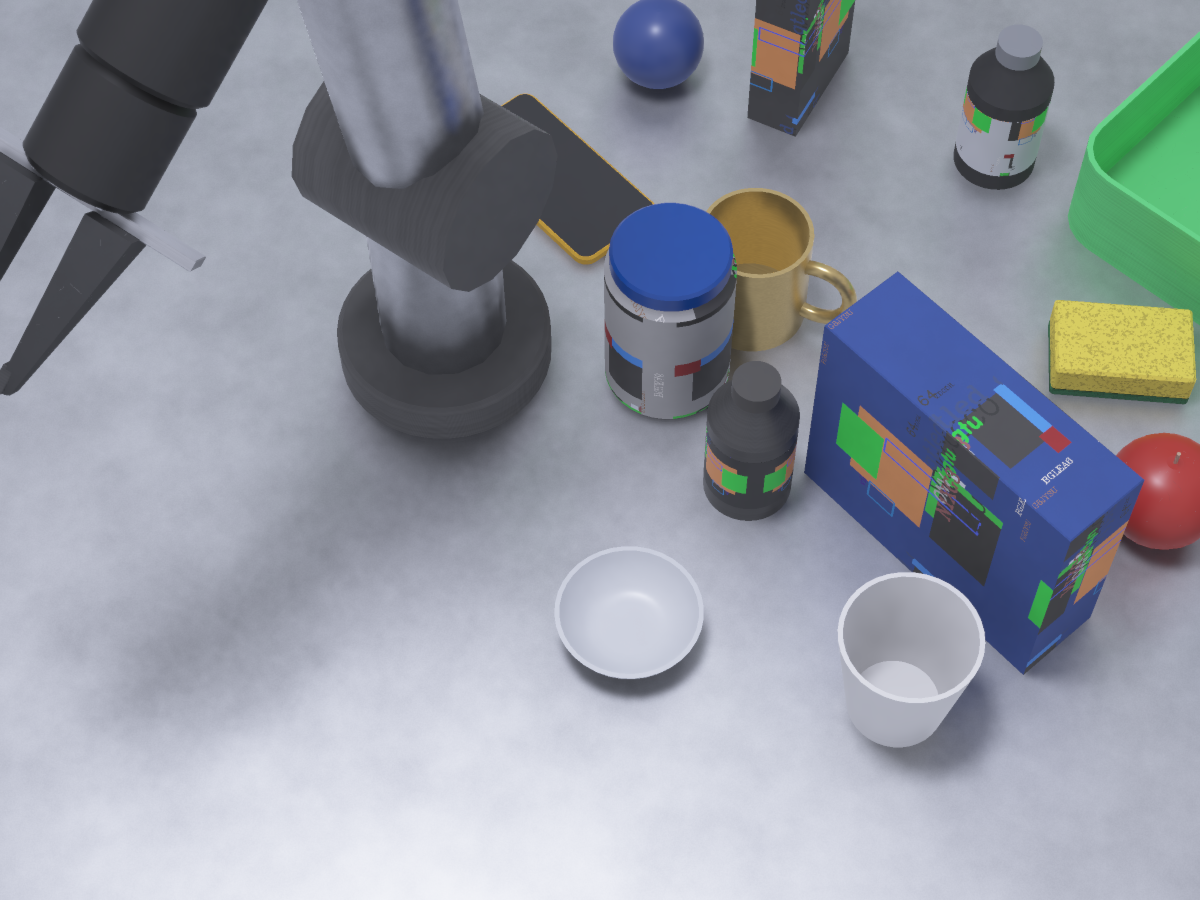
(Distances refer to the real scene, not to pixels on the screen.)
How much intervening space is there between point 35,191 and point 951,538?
1.931ft

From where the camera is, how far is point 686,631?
4.378 feet

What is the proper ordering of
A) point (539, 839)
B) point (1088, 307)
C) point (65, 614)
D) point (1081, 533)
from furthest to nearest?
point (1088, 307) → point (65, 614) → point (539, 839) → point (1081, 533)

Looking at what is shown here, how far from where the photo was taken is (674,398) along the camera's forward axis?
55.42 inches

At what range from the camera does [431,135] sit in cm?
120.6

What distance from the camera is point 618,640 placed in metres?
1.34

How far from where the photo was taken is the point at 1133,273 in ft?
4.89

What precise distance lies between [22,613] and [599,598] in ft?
1.20

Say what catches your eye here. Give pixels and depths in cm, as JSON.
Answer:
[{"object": "bottle", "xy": [1004, 111], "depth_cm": 146.9}, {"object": "mug", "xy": [767, 248], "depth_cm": 148.2}]

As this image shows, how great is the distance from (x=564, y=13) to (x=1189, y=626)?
65.8 cm

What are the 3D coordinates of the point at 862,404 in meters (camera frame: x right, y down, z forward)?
(0.157, -0.027, 1.292)

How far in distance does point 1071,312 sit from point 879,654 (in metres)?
0.29

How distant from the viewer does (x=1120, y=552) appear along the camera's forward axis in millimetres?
1378

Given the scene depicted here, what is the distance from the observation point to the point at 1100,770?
1298 mm

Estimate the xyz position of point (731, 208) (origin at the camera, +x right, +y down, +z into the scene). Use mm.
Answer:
(88, -162, 1443)

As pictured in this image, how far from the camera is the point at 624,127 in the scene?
1572mm

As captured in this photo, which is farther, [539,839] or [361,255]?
[361,255]

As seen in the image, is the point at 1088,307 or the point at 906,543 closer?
the point at 906,543
